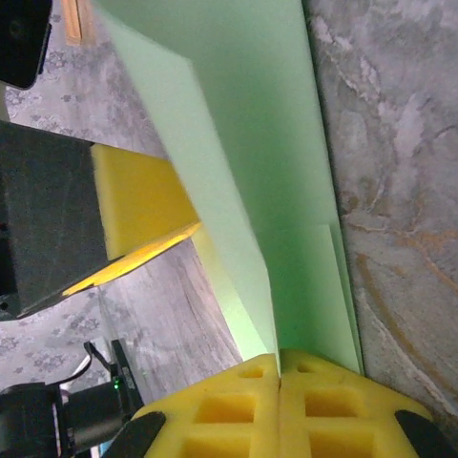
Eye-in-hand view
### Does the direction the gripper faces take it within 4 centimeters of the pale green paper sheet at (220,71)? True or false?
false

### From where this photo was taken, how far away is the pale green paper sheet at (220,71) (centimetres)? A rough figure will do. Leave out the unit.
9

